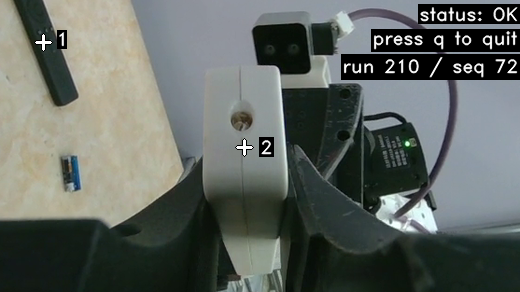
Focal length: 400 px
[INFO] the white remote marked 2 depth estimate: 9.7 centimeters.
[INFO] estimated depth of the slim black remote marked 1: 47.1 centimeters.
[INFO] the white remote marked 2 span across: 2.0 centimeters.
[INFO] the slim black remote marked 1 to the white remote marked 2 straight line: 45.5 centimeters.
